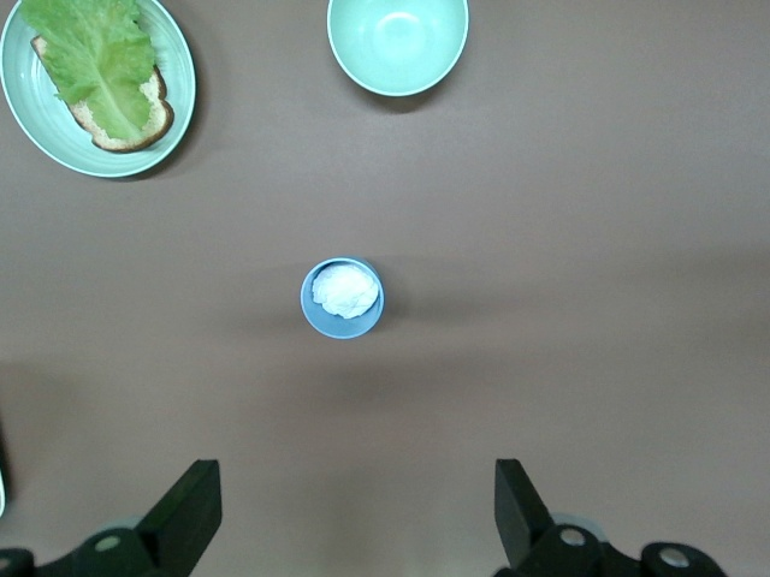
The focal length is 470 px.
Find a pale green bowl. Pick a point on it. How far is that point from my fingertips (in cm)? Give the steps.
Where the fingertips would meet: at (359, 469), depth: about 16.4 cm
Pale green bowl: at (397, 41), depth: about 48.7 cm
Forward = object depth - fingertip depth = 48.7 - 16.4 = 32.3 cm
Right of the fingertips: about 2.0 cm
Down from the fingertips: about -32.7 cm
Straight-line distance = sqrt(forward^2 + right^2 + down^2) = sqrt(32.3^2 + 2.0^2 + (-32.7)^2) = 46.0 cm
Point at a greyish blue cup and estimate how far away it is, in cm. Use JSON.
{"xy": [343, 297], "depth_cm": 50.5}
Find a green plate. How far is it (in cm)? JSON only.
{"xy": [63, 130], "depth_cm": 50.5}
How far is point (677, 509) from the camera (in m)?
0.603
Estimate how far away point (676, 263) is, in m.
0.539
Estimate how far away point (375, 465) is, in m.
0.593
